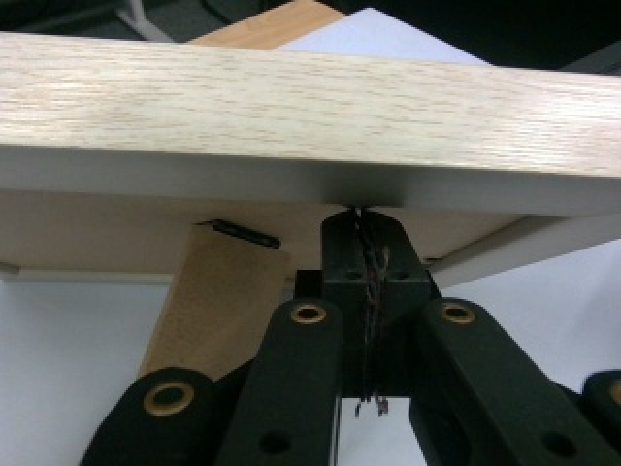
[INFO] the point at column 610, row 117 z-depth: 9.5cm
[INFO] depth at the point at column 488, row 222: 15.7cm
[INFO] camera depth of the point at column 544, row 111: 9.5cm
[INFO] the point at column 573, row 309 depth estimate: 26.0cm
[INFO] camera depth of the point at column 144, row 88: 7.0cm
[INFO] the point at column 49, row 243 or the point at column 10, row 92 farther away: the point at column 49, row 243
